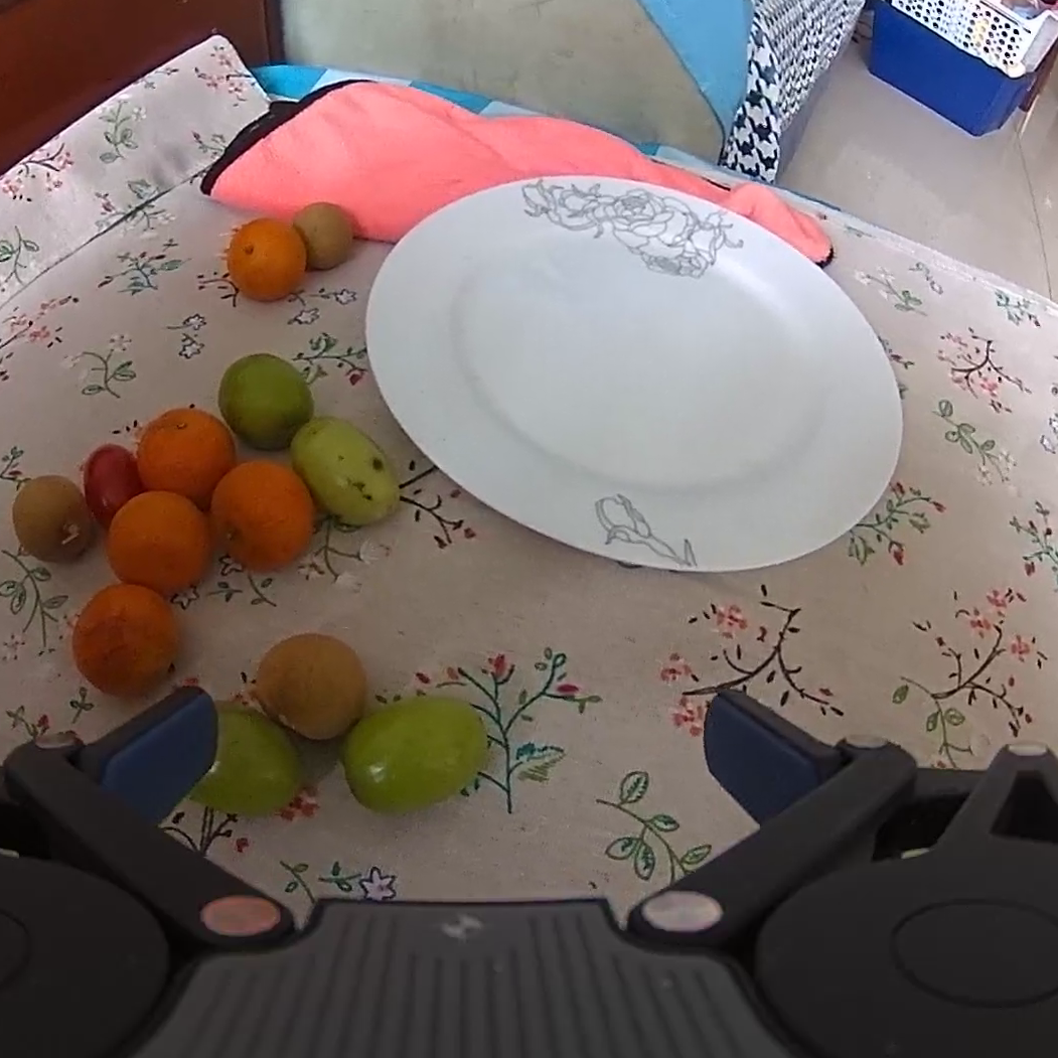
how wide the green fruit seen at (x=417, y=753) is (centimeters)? 3.5 cm
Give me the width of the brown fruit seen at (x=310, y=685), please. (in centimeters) 2.9 cm
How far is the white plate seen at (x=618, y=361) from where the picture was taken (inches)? 10.6 in
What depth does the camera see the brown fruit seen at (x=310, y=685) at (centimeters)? 18.0 cm
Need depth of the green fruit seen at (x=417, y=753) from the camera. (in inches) 6.7 in
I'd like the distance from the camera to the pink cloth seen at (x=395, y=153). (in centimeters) 31.6 cm
